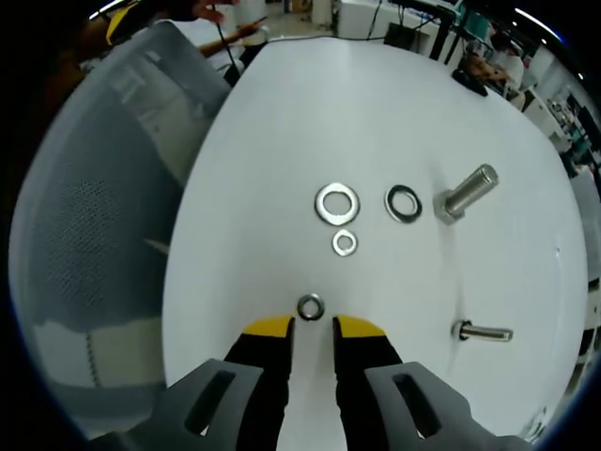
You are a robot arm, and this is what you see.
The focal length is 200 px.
If you kept only the pixel columns with index above width / 2, would the large bolt near (452,202) still be visible? Yes.
Which sideways nudge to the small washer near (343,253) is the risky one with the large bolt near (452,202) nearby, left or right from the camera's view? Right.
